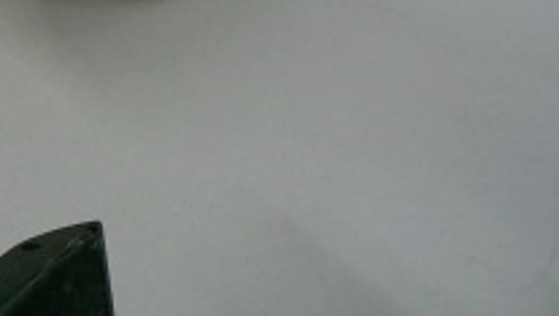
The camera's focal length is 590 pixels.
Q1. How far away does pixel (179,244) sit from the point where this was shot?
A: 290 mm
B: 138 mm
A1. B

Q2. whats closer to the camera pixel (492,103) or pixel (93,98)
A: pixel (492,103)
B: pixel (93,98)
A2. A

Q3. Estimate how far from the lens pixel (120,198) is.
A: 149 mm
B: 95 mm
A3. A

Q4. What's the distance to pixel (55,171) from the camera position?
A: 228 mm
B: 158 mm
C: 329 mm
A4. B

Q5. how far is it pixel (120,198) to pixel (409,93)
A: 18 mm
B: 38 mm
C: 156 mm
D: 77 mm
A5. D

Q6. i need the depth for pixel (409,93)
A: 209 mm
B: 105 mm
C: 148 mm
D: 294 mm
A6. C

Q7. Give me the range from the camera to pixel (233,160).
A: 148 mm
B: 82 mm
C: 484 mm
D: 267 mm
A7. A

